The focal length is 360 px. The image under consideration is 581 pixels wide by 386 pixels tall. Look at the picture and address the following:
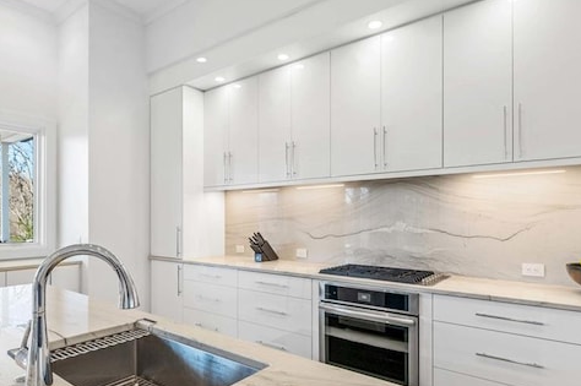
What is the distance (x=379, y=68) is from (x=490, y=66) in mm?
678

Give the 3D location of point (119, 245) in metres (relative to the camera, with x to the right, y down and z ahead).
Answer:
(-1.61, 0.50, 3.40)

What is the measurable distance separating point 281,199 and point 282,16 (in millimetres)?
1463

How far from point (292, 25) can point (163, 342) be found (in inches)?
88.8

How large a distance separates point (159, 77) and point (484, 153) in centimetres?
300

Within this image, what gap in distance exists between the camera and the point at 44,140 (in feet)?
11.8

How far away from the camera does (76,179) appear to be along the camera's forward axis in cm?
336

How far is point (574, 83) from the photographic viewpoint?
184 centimetres

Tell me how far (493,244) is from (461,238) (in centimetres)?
19

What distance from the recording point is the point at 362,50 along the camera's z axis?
2570 mm

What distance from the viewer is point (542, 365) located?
64.9 inches

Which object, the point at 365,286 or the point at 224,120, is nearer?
the point at 365,286

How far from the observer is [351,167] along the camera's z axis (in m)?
2.56

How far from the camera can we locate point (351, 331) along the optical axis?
86.7 inches

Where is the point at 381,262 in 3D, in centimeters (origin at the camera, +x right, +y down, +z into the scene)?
(69, 53, 270)

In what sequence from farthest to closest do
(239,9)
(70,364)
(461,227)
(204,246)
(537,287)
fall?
(204,246), (239,9), (461,227), (537,287), (70,364)

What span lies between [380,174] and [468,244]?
0.74 meters

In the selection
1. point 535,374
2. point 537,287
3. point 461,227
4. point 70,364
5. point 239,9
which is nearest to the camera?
point 70,364

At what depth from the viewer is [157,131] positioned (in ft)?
12.0

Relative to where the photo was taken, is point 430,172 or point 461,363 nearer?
point 461,363

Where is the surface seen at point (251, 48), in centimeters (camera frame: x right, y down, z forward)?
(-30, -110, 288)

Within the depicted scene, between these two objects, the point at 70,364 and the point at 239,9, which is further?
the point at 239,9

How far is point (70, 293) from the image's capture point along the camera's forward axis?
71.6 inches
